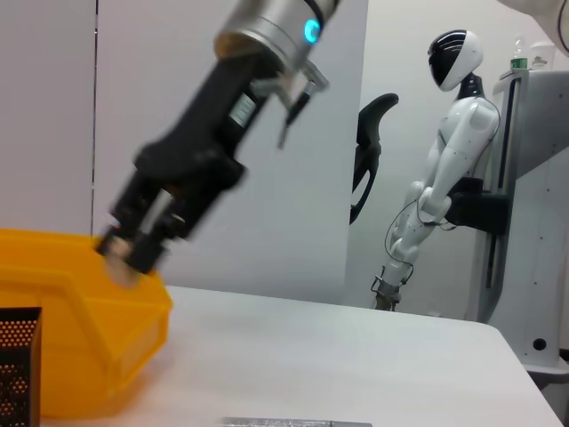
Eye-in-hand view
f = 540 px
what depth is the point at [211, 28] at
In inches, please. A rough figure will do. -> 31 in
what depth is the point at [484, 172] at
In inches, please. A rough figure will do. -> 76 in
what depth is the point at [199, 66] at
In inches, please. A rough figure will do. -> 32 in
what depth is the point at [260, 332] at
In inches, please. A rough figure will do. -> 25 in
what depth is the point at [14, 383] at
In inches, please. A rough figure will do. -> 11 in
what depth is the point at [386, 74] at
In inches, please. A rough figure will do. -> 96 in
